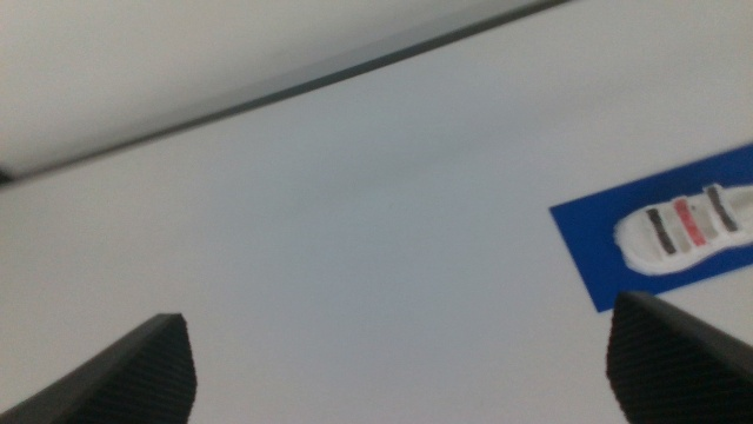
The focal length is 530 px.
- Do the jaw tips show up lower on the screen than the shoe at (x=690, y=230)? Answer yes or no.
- Yes
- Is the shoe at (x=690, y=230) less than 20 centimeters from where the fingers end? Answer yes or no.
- No
